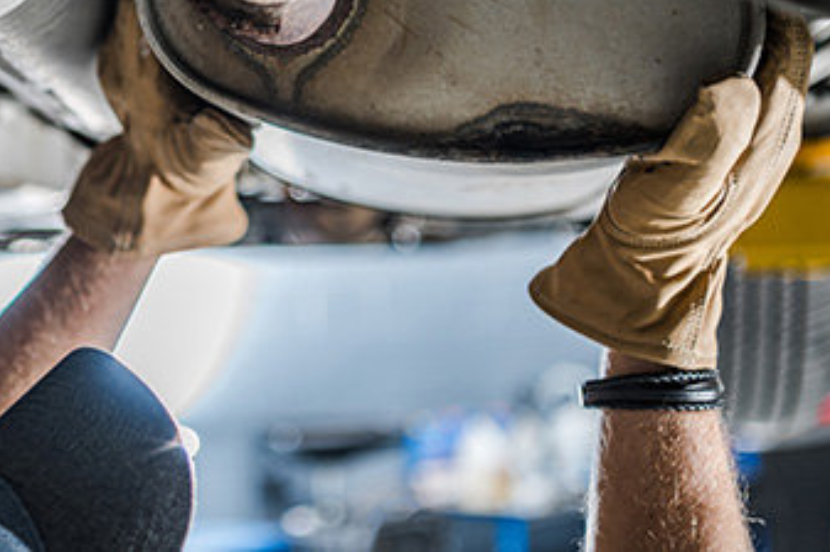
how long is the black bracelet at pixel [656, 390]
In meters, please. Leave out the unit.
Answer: 0.073
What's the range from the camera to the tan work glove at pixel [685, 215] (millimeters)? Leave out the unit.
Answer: 892
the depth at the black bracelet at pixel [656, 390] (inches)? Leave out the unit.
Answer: 37.3
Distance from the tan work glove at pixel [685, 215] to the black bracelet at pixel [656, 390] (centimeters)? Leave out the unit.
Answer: 10.8
